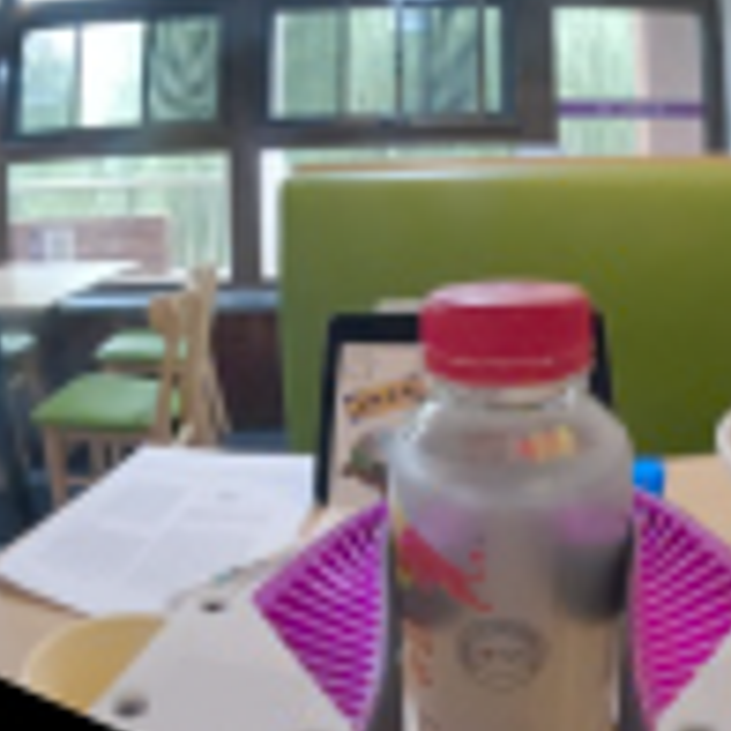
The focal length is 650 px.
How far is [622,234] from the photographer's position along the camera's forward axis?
989 mm

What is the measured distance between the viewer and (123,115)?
2.803 metres

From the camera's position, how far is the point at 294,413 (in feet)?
3.774

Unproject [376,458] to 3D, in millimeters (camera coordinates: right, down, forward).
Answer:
(7, 75, 521)

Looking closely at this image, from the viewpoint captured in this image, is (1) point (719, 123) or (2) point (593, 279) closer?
(2) point (593, 279)

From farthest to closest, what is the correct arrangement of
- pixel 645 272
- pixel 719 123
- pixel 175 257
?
pixel 175 257, pixel 719 123, pixel 645 272

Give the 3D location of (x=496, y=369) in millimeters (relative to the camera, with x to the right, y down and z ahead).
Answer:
(21, 1, 107)

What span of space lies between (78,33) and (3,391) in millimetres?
1827

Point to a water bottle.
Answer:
(510,578)

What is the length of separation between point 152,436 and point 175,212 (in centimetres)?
154.2

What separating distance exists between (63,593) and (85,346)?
2707mm

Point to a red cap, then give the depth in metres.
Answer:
[510,346], 0.105 metres

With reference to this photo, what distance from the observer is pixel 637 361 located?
1021mm

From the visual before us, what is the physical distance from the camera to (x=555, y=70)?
255.5 centimetres

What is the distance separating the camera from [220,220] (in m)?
2.961

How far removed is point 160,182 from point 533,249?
92.77 inches

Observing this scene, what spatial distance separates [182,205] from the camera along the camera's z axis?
2938mm

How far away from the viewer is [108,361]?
2259mm

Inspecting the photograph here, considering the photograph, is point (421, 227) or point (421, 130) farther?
point (421, 130)
